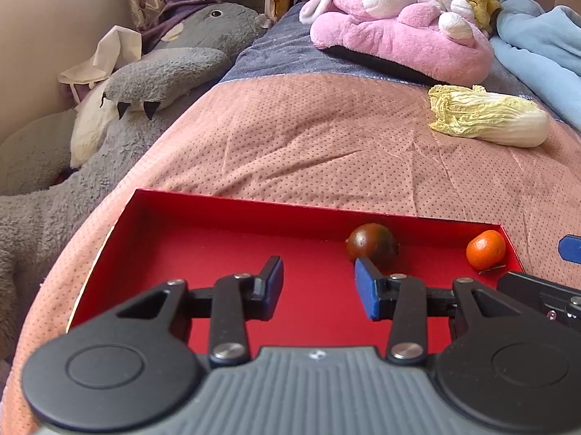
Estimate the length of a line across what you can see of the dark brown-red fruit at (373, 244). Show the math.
Physical span ≈ 4.1 cm
Endpoints: (348, 237), (398, 251)
Span in pixels = √((398 − 348)² + (251 − 237)²) = 52 px
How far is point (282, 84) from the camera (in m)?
0.430
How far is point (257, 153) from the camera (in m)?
0.317
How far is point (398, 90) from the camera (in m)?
0.470
